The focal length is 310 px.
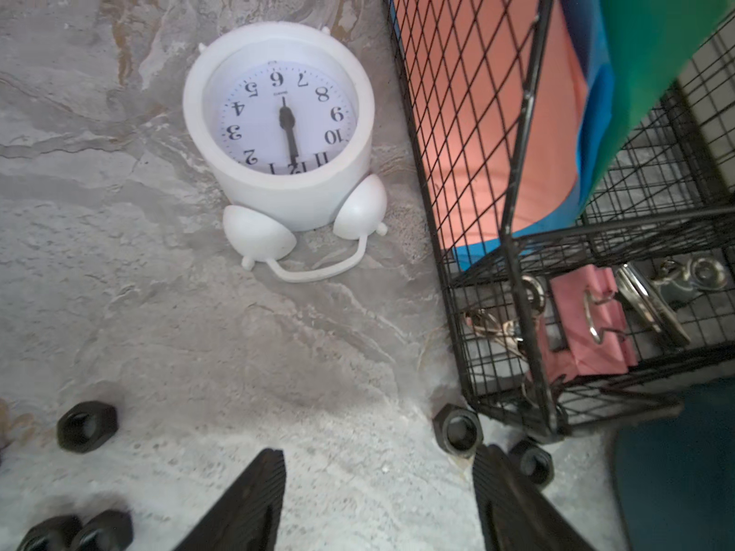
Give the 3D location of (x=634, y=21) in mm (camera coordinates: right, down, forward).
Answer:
(53, -48, 61)

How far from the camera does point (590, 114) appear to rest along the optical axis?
3.03 inches

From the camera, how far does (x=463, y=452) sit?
143mm

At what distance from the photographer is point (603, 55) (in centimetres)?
6.6

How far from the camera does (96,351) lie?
0.15 meters

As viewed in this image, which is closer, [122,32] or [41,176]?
[41,176]

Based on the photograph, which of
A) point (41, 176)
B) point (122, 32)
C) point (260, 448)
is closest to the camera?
point (260, 448)

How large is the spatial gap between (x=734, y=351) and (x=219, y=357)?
10.83 inches

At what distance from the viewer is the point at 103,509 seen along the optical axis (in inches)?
5.36

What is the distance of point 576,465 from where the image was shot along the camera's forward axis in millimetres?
152

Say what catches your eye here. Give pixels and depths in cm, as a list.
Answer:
- white alarm clock (280, 120): 15.2 cm

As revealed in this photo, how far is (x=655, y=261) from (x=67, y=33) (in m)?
0.37

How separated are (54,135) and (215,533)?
0.702ft

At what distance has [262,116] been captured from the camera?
0.15 m

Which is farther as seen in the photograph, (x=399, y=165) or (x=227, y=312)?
(x=399, y=165)

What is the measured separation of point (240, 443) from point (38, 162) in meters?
0.17

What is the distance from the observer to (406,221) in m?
0.18

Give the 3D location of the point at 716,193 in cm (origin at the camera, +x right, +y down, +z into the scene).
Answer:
(22.1, -4.8, 18.7)
